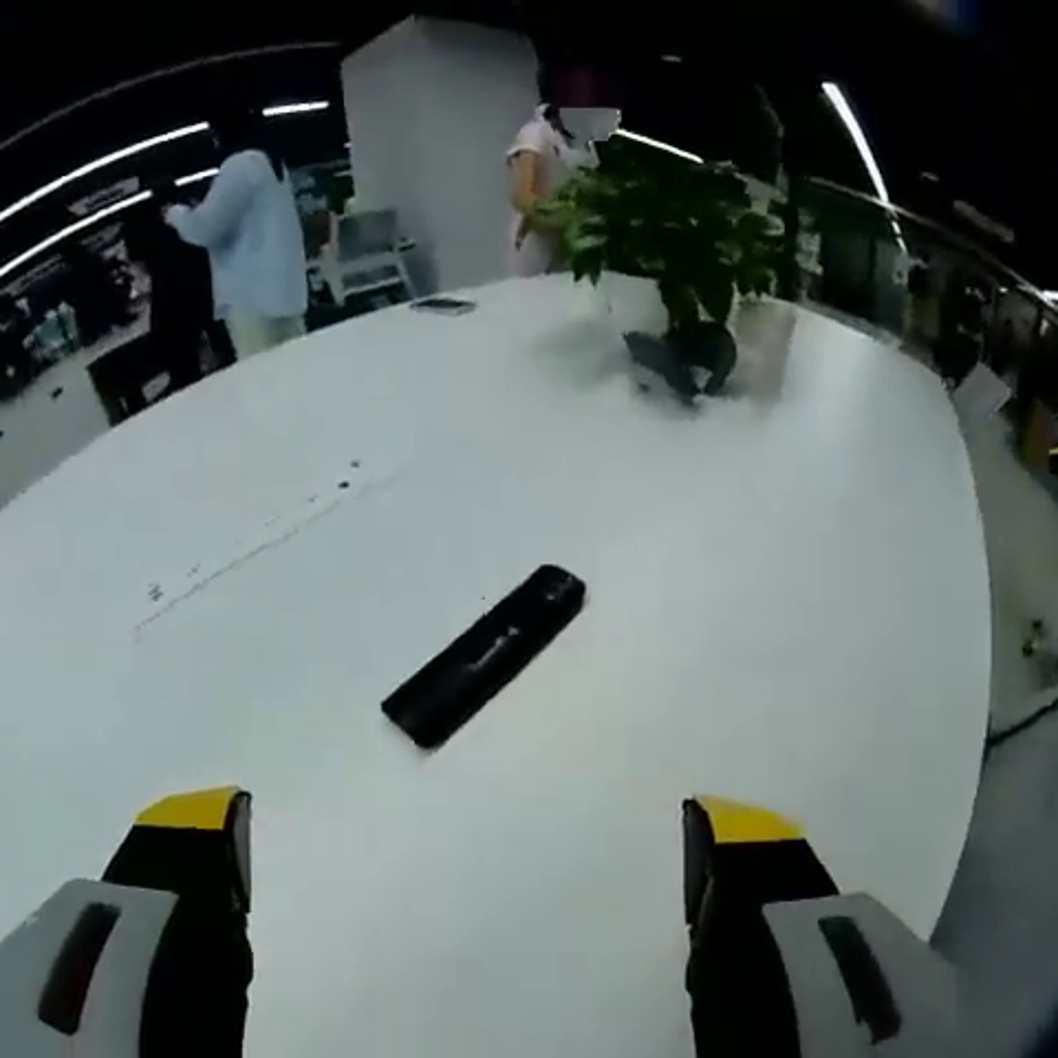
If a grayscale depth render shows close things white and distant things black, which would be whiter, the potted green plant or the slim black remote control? the slim black remote control
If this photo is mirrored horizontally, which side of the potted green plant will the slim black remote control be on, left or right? right
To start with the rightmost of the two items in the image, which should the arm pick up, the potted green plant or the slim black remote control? the potted green plant
